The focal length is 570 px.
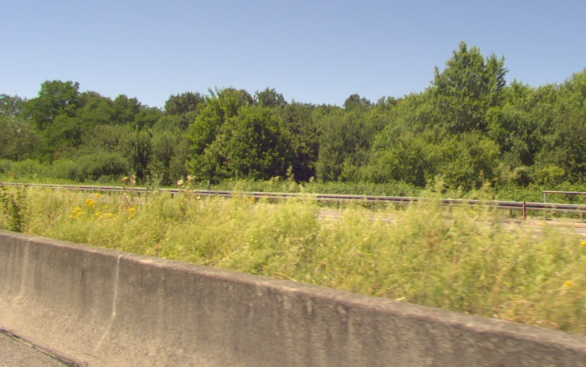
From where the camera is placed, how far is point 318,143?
60924 mm

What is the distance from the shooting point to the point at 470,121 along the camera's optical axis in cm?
4849

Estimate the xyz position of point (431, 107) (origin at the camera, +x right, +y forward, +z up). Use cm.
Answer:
(1133, 4608, 600)

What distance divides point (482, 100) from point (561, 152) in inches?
397

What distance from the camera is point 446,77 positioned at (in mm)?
46432

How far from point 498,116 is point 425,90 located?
24.5 feet

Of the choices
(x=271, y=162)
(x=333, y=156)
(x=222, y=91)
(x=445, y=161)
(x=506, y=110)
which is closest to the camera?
(x=445, y=161)

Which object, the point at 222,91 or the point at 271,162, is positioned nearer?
the point at 271,162

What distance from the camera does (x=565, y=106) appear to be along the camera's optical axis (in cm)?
3819

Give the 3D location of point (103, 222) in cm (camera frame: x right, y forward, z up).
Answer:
(-274, 840, -54)

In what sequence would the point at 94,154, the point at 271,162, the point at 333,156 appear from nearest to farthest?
the point at 333,156 < the point at 271,162 < the point at 94,154

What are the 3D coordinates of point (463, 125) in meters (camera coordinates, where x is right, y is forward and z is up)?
(13.53, 44.53, 4.50)

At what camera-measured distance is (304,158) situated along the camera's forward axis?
60611 millimetres

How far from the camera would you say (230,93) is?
2466 inches

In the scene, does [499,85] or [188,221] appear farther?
[499,85]

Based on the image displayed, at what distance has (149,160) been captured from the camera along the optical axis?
76.1 meters

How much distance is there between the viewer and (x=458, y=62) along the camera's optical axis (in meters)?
47.4

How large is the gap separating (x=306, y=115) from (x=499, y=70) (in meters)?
24.3

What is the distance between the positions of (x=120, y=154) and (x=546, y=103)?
5585 cm

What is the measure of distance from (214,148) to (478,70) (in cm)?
2720

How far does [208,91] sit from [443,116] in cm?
2662

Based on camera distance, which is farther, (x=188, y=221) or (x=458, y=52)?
(x=458, y=52)

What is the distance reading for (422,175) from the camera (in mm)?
32852
